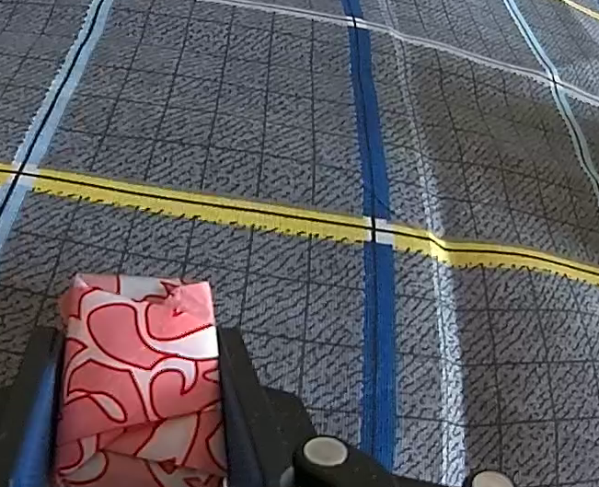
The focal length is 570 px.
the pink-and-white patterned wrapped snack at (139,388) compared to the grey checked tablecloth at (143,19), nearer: the pink-and-white patterned wrapped snack
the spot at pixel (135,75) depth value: 18.2 centimeters
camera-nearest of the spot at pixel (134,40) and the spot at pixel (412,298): the spot at pixel (412,298)
